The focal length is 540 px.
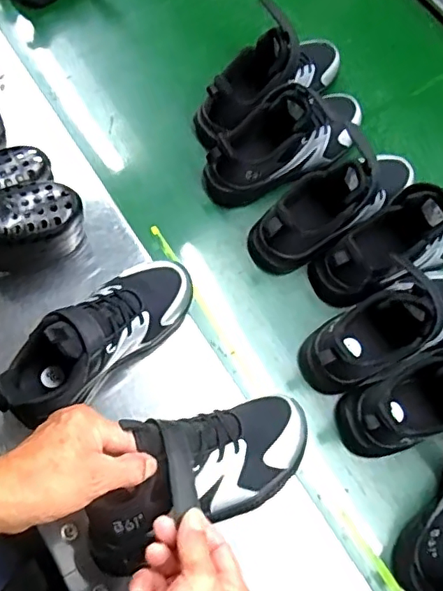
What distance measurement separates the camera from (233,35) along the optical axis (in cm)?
77.1

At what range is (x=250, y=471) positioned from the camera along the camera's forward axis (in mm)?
490

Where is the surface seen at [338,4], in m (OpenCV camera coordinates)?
(0.178, -0.442, 0.801)

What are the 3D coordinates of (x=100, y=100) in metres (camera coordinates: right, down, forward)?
(-0.167, -0.270, 0.735)

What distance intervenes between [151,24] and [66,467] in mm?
657

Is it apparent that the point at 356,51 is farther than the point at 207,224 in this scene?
Yes

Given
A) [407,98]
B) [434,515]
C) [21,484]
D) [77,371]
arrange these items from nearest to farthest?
[21,484] < [77,371] < [434,515] < [407,98]

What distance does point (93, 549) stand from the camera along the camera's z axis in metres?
0.465

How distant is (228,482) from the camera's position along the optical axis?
0.482 m

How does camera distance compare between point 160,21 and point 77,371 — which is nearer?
point 77,371

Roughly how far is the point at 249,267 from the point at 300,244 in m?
0.079

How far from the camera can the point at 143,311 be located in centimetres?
54.0

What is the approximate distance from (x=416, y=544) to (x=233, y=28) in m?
0.701

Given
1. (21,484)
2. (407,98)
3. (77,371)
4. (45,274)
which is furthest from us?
(407,98)

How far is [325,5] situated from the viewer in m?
0.798

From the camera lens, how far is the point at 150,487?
1.499 feet

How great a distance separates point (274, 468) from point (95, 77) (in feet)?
1.881

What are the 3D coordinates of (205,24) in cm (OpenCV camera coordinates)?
(-2.4, -40.7, 78.9)

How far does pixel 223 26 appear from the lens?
30.94 inches

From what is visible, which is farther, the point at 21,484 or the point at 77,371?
the point at 77,371

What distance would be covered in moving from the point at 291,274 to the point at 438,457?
10.36 inches

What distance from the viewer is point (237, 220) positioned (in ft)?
2.266

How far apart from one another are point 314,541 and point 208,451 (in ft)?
0.560
